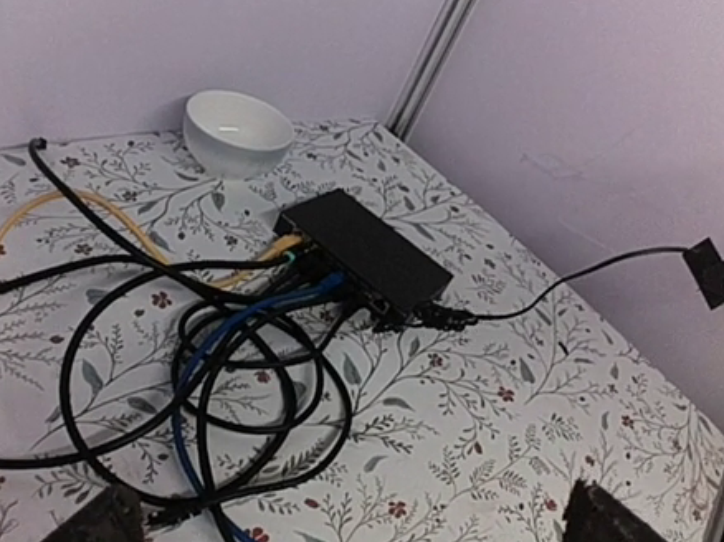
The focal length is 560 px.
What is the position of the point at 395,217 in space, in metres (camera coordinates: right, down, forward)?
(0.040, -0.064, 0.665)

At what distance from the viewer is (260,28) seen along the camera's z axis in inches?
23.14

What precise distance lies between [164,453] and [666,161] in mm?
660

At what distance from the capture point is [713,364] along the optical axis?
2.159 ft

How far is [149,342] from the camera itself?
1.278 ft

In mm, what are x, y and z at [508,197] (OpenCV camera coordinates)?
(219, -108, 817)

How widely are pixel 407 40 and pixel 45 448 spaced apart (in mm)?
710

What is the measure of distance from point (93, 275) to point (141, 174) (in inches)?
6.10

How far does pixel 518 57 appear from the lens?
74.9 centimetres

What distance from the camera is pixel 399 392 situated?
17.97 inches

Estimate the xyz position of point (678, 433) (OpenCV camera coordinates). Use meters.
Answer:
(0.365, 0.192, 0.565)

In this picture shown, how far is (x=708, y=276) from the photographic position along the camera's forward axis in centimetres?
35.6

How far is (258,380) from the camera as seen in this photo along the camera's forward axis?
406mm

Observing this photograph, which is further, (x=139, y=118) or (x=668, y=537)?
(x=139, y=118)

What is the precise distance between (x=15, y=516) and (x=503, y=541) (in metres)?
0.328

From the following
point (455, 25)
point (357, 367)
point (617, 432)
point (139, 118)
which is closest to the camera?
point (357, 367)

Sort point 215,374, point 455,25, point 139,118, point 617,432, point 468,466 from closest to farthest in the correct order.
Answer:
1. point 215,374
2. point 468,466
3. point 617,432
4. point 139,118
5. point 455,25

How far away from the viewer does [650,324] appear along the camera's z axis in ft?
2.331

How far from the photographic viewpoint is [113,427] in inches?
12.89

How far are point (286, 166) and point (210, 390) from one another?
0.358 meters

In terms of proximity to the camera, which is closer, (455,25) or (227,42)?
(227,42)

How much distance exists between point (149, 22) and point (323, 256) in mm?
288

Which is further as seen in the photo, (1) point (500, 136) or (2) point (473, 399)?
(1) point (500, 136)
